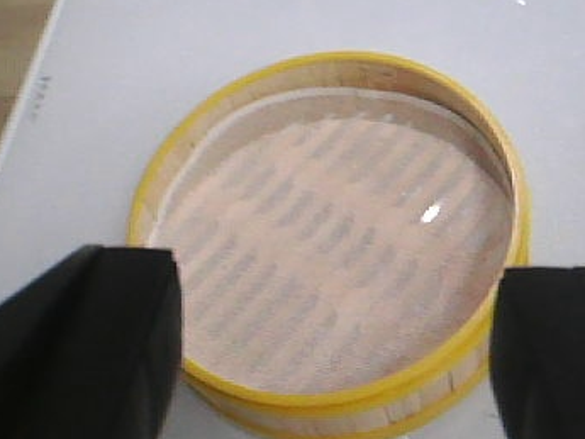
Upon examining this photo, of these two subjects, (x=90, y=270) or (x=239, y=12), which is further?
(x=239, y=12)

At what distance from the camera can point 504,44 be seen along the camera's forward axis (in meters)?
0.568

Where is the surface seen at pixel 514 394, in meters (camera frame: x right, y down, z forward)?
(0.027, 0.021, 0.104)

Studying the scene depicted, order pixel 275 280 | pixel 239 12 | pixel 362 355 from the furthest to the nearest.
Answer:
pixel 239 12 → pixel 275 280 → pixel 362 355

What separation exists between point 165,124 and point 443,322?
0.825ft

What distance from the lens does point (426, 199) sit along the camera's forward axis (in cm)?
50.4

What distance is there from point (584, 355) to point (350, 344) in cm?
38.3

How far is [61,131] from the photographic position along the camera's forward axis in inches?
23.88

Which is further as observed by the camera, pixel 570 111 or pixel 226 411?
pixel 570 111

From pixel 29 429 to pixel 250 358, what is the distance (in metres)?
0.400

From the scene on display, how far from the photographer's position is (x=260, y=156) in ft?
1.776

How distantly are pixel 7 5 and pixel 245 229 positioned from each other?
5.407 feet

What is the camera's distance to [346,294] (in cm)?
49.0

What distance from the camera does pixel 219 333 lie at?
0.495 m

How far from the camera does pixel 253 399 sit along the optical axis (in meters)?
0.423

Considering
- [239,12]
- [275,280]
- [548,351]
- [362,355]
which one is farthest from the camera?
[239,12]

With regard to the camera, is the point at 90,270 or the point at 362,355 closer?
the point at 90,270

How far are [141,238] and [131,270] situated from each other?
39.5cm

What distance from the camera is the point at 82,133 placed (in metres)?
0.603

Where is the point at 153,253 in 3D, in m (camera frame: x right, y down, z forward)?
(-0.019, 0.004, 0.117)

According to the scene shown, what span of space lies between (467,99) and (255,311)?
0.577ft

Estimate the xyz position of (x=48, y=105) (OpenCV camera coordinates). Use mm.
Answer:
(-179, -84, 620)

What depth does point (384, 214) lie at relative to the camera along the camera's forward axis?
0.509m
